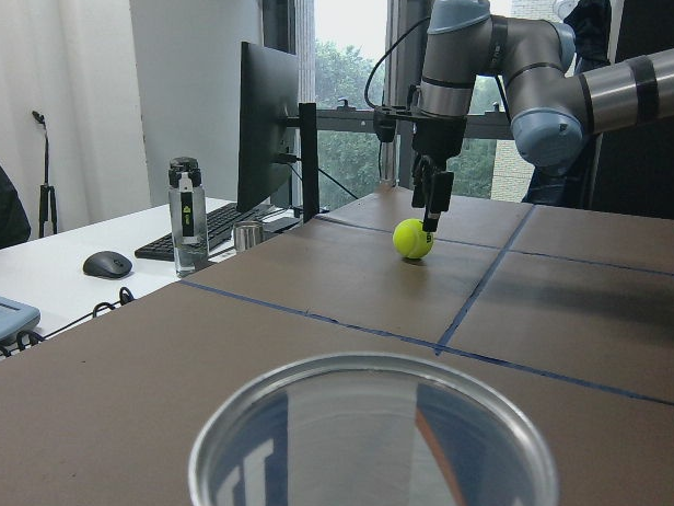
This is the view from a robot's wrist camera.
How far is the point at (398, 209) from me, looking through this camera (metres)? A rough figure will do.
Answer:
1.20 metres from the camera.
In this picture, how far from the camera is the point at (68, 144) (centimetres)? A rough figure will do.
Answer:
It's about 242 centimetres away.
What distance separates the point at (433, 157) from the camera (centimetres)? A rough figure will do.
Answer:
72 centimetres, roughly.
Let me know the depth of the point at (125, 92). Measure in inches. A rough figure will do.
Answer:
Somewhere near 89 inches.
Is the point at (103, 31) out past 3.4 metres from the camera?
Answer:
No
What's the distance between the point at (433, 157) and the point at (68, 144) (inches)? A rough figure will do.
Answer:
roughly 88 inches
